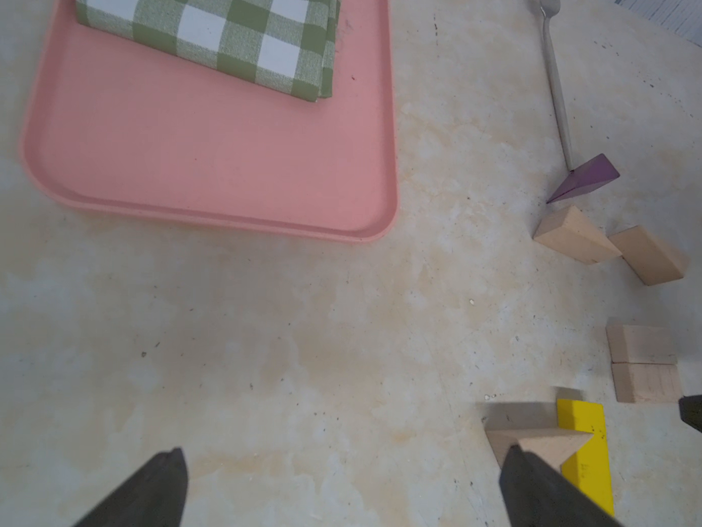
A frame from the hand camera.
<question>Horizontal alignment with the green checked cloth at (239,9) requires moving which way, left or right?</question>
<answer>left</answer>
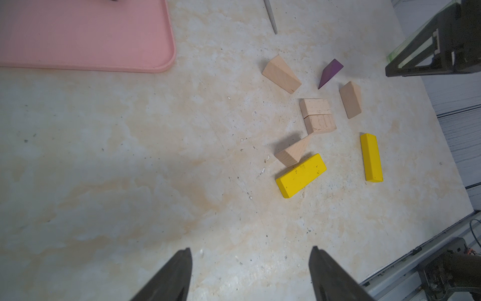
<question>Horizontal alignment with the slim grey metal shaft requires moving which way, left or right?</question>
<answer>right</answer>
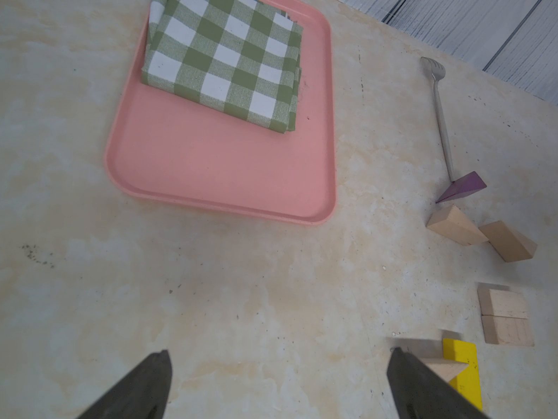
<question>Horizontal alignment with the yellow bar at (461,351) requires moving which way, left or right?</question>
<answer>right</answer>
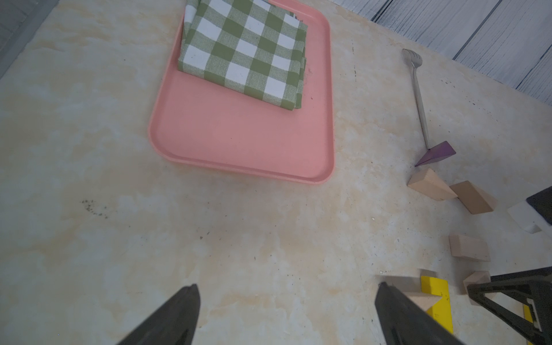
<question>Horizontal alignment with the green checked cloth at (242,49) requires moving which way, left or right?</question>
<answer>left</answer>
